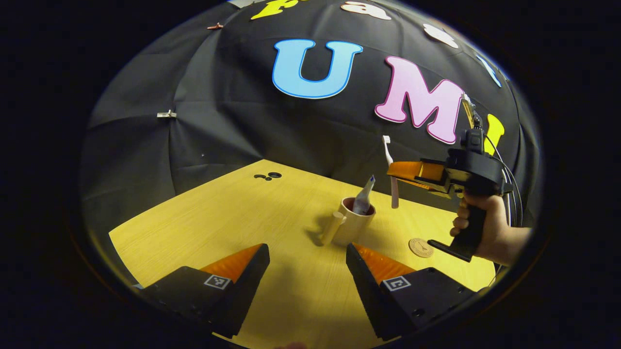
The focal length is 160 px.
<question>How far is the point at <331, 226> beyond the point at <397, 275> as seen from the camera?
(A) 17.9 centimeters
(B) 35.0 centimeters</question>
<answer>(A)</answer>
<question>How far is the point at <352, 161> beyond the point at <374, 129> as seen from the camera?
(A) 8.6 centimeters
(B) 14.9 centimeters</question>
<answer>(A)</answer>
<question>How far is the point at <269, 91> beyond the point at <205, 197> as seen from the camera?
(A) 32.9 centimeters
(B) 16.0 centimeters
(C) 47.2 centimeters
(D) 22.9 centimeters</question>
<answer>(B)</answer>
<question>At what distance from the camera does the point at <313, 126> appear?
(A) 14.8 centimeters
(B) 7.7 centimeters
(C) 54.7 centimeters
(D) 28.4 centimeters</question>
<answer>(C)</answer>
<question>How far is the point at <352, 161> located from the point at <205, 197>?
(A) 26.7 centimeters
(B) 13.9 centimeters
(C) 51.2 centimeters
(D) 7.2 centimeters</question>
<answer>(C)</answer>
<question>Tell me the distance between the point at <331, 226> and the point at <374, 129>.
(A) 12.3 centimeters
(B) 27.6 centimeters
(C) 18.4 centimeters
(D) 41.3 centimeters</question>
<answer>(D)</answer>
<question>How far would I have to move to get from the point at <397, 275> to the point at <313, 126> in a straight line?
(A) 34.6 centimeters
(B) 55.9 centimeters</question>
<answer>(B)</answer>
